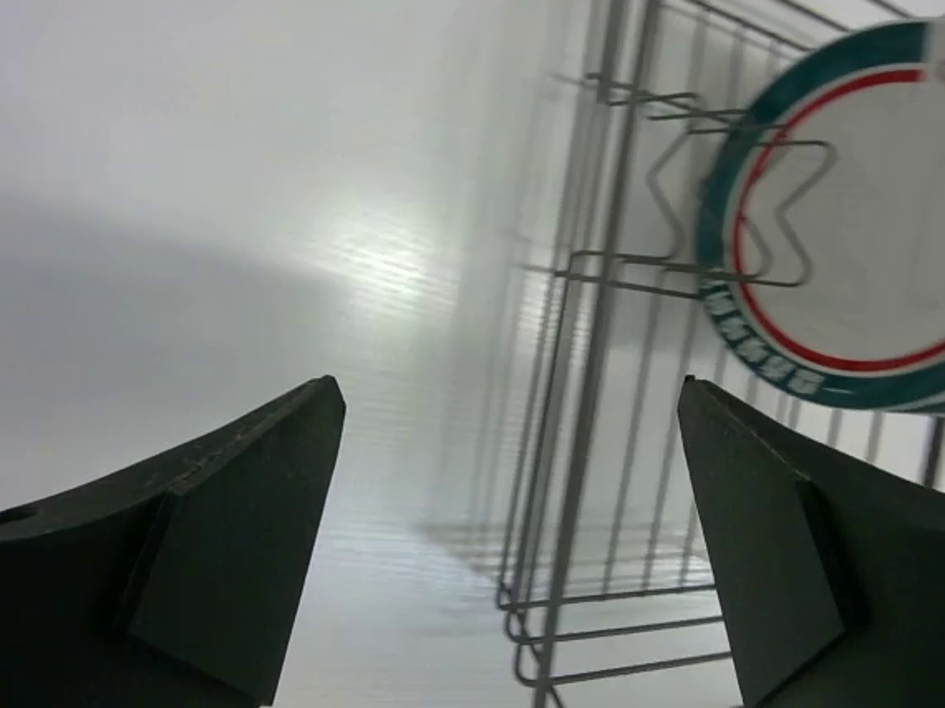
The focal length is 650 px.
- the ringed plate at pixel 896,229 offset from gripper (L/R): Right by 193 millimetres
